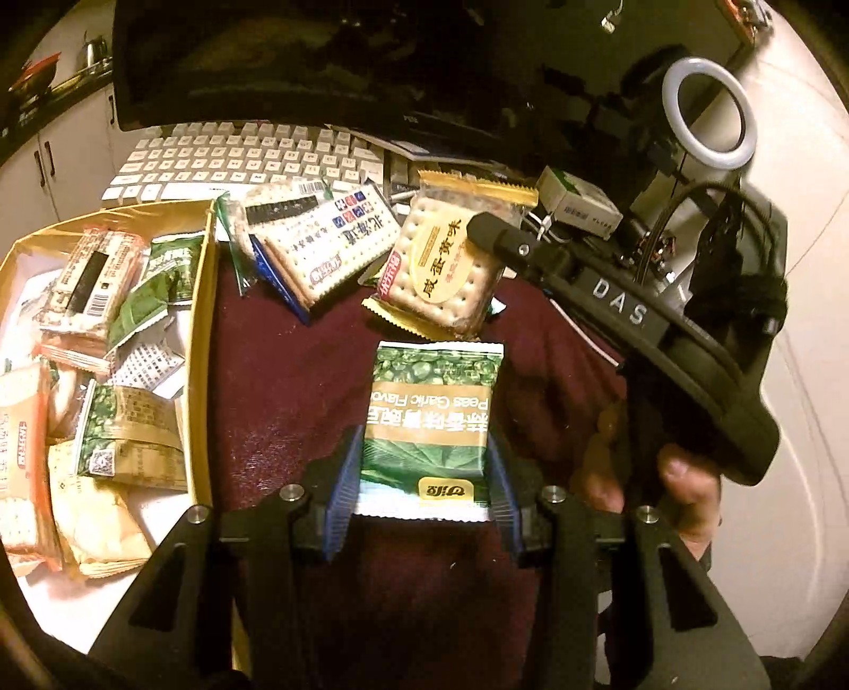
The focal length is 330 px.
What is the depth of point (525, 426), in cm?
20.9
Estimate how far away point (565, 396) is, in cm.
23.6
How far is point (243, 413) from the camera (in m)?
0.16
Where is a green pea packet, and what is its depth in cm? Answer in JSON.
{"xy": [431, 394], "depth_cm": 11.9}
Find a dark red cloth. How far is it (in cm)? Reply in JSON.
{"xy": [419, 604], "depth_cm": 13.0}
